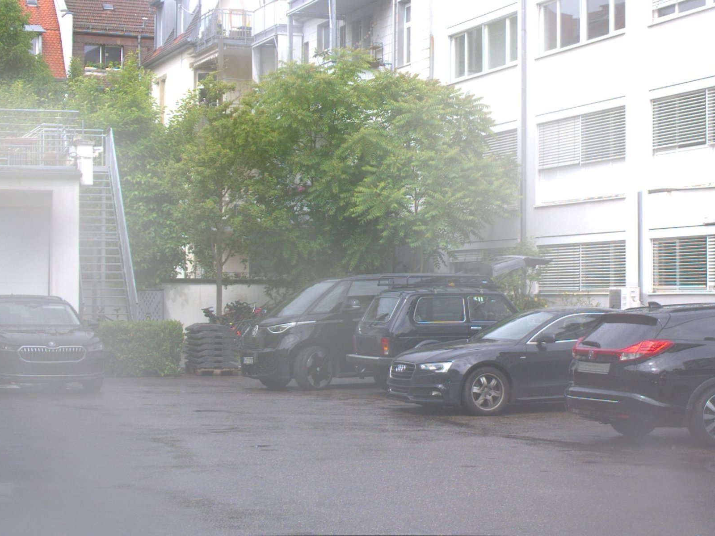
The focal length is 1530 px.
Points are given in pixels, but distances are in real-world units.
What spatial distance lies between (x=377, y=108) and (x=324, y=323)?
14.8 m

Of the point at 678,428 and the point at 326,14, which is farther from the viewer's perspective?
the point at 326,14

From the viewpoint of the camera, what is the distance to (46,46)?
61137mm

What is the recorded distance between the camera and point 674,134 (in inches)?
1335

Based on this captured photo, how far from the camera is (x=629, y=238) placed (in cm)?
3528

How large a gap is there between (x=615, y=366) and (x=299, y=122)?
22446 mm

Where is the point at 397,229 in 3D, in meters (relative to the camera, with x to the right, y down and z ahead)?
(0.98, -0.95, 37.71)

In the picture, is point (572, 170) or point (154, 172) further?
point (154, 172)

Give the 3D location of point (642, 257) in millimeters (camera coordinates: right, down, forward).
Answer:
(6495, -226, 34782)

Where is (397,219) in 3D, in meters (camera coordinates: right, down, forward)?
(0.92, -1.12, 35.59)

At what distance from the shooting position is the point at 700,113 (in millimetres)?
32700

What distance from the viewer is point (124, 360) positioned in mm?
28048

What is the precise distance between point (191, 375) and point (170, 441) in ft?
43.5

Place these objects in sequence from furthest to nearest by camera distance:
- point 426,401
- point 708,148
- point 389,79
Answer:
1. point 389,79
2. point 708,148
3. point 426,401

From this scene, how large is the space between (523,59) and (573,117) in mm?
3581

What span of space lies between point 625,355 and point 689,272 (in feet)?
59.6

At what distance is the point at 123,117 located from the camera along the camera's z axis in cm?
4110

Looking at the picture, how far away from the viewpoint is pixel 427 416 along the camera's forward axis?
768 inches

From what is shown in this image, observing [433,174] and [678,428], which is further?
[433,174]

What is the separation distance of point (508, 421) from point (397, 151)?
1885cm

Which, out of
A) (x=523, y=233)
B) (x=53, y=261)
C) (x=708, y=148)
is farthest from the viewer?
(x=523, y=233)

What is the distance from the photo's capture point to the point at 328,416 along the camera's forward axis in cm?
1930

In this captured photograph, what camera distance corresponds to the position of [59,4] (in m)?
75.1
